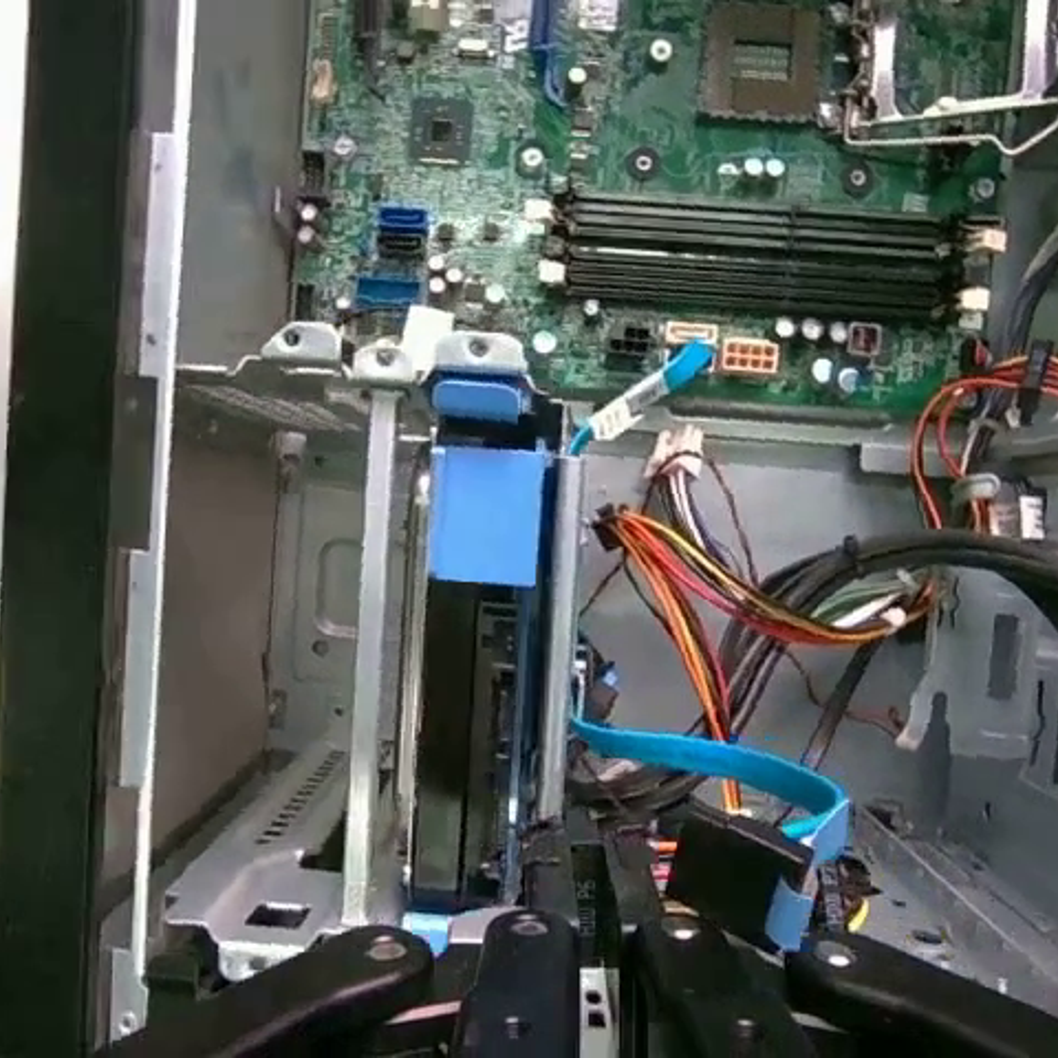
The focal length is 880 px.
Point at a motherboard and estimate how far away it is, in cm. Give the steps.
Location: (613, 181)
Opposite edges: (292, 208), (992, 208)
Apparent size = 992 - 292 = 700 px
Actual size ~ 24.9 cm
Depth = focal length * actual size / apparent size = 880 * 24.9 / 700 = 31.3 cm
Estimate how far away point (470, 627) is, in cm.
17.7
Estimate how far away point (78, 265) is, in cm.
15.5
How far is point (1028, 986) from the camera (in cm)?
20.6
